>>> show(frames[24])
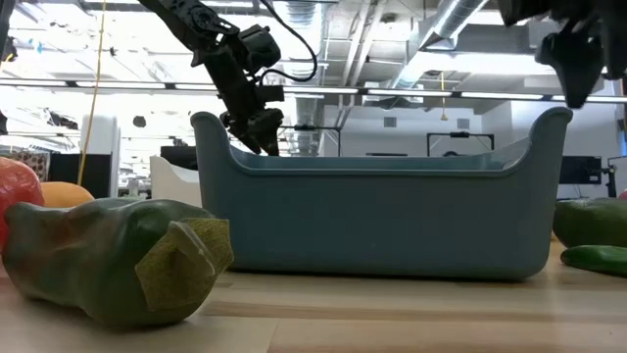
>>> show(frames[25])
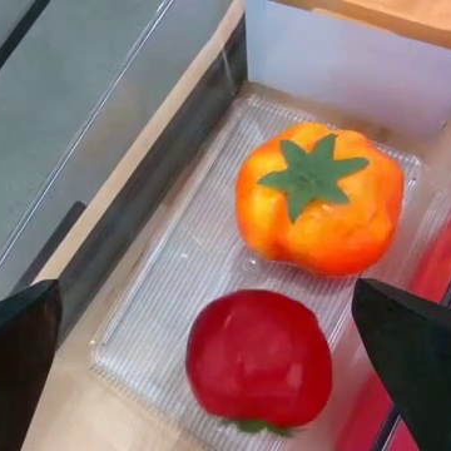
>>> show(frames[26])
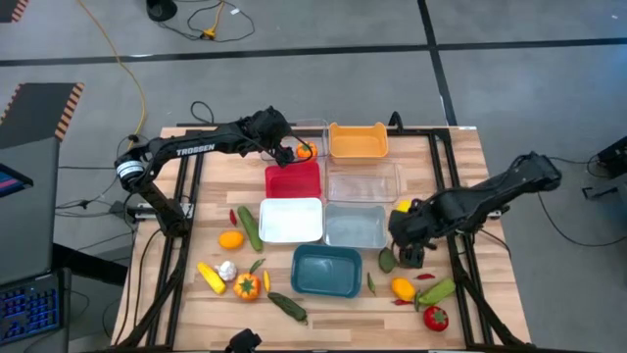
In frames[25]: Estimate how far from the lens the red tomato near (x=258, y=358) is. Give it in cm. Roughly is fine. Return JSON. {"answer_cm": 17}
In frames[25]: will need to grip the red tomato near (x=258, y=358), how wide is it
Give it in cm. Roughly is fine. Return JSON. {"answer_cm": 6}
